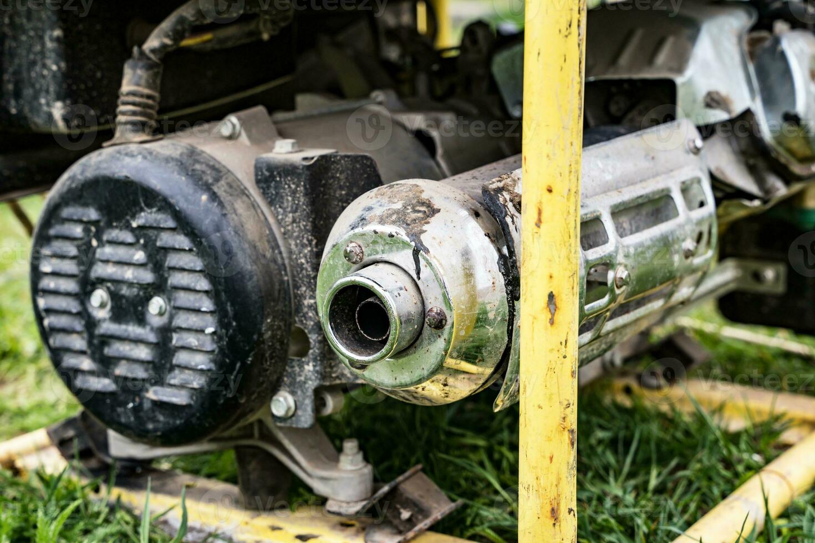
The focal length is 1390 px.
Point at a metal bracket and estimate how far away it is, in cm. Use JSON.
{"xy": [281, 447], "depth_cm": 89.7}
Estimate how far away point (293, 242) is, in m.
0.839
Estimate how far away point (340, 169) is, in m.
0.831
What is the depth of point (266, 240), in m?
0.832
